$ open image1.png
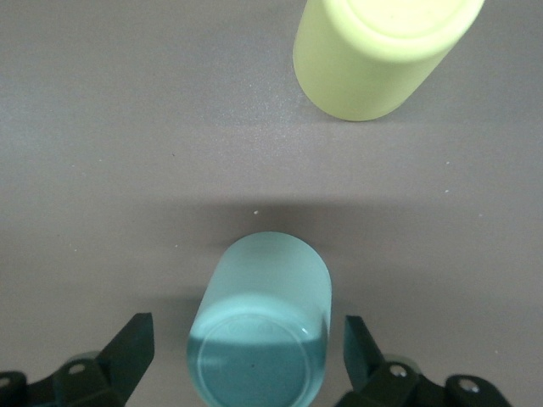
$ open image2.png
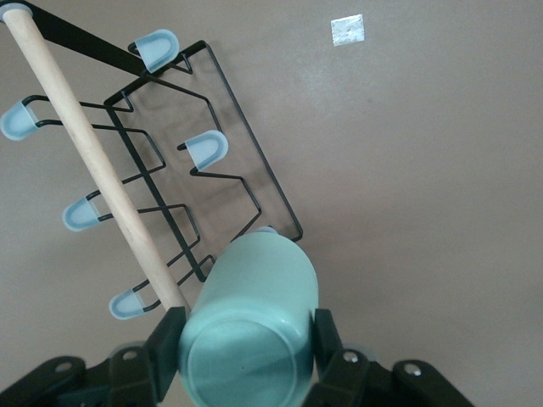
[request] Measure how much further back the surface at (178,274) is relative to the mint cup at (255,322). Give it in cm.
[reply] 26.9 cm
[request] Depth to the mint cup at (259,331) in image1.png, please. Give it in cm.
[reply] 12.3 cm
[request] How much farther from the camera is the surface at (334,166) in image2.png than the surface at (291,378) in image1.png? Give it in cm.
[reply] 22.2 cm
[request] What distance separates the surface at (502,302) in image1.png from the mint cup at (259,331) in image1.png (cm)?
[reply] 16.4 cm
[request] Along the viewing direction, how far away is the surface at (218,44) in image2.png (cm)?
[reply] 33.9 cm
